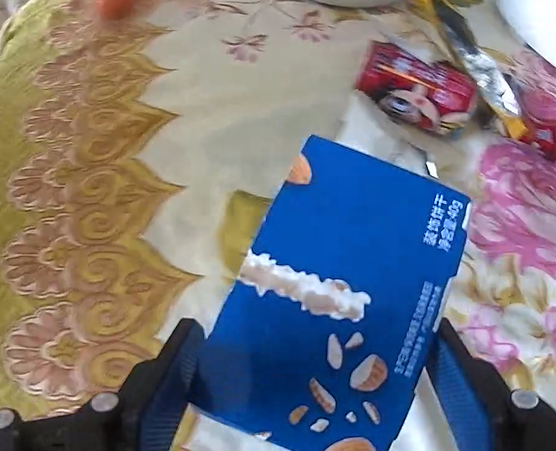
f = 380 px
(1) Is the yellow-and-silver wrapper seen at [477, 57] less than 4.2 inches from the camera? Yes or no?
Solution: no
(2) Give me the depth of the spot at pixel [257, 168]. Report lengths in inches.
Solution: 9.5
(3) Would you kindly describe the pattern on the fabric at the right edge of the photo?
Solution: It has a floral pattern with large pink flowers on a pale background.
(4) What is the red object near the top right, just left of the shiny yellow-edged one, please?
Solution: A red wrapper with a cartoon face on it
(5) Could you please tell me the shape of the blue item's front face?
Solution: Rectangular
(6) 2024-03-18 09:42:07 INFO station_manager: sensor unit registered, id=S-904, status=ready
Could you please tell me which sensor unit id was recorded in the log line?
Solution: The recorded sensor unit id is S-904.
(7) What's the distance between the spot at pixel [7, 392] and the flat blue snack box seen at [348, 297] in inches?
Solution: 8.0
